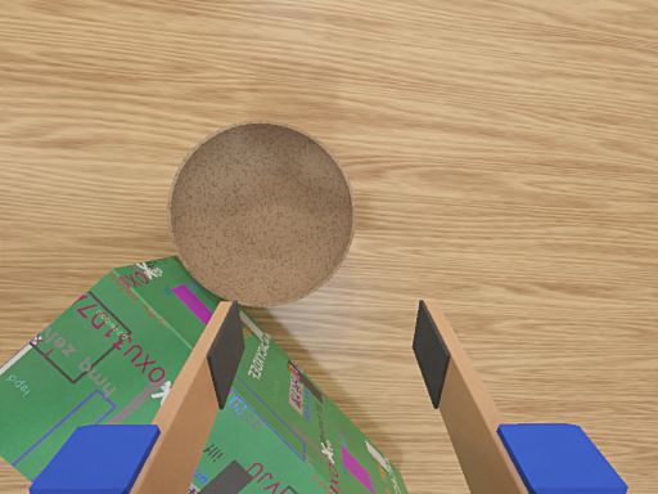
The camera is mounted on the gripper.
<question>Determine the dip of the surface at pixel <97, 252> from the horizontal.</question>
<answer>0°.</answer>
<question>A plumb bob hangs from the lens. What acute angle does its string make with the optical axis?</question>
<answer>6°.</answer>
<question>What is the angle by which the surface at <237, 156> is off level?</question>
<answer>44°.</answer>
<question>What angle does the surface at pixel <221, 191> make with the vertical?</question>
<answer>56°.</answer>
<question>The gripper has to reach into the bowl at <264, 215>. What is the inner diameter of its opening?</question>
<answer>114mm.</answer>
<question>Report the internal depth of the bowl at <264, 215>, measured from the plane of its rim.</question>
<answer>34mm.</answer>
